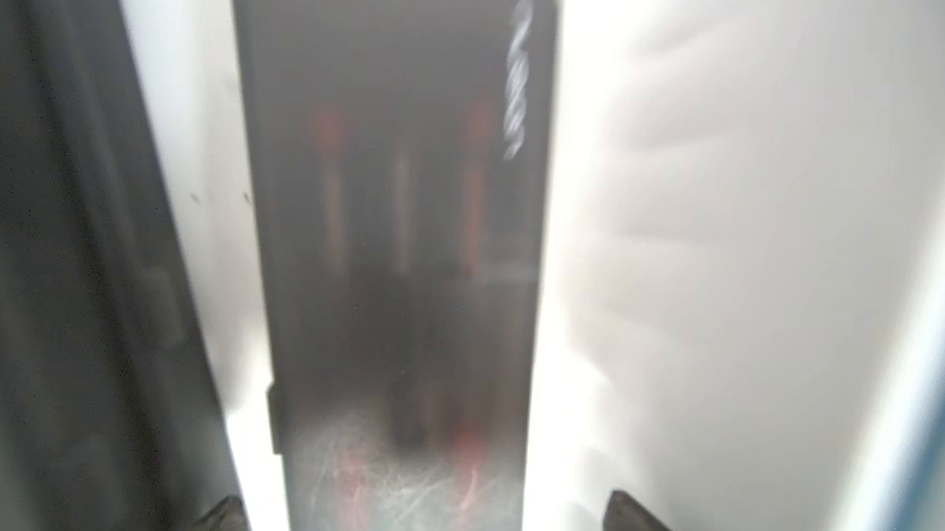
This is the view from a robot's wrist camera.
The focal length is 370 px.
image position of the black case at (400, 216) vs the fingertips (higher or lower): higher
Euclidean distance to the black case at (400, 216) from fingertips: 0.075 meters
